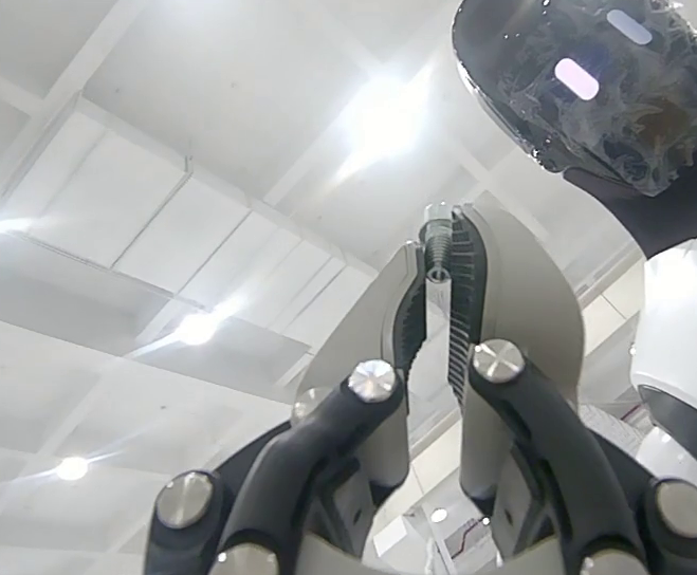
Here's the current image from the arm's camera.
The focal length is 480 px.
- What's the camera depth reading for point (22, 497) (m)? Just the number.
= 4.62
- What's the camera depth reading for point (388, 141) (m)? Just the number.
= 3.00
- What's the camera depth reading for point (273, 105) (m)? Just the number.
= 2.79
